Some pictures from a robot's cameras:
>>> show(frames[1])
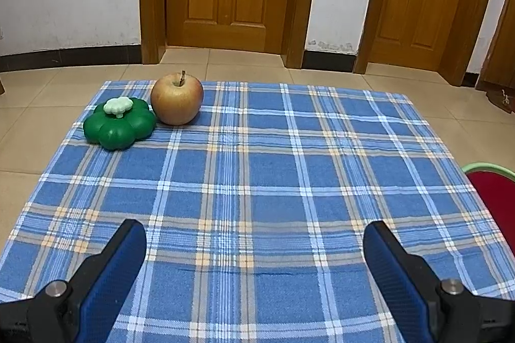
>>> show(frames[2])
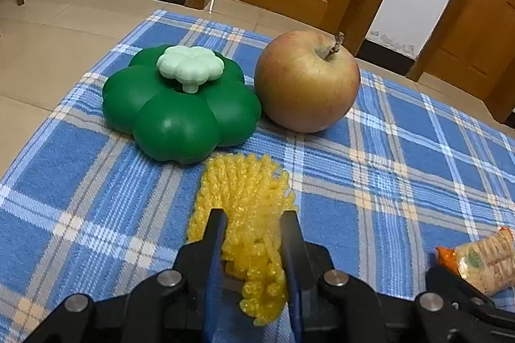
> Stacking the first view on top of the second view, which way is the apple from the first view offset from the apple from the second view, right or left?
left
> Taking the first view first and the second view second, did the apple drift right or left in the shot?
right
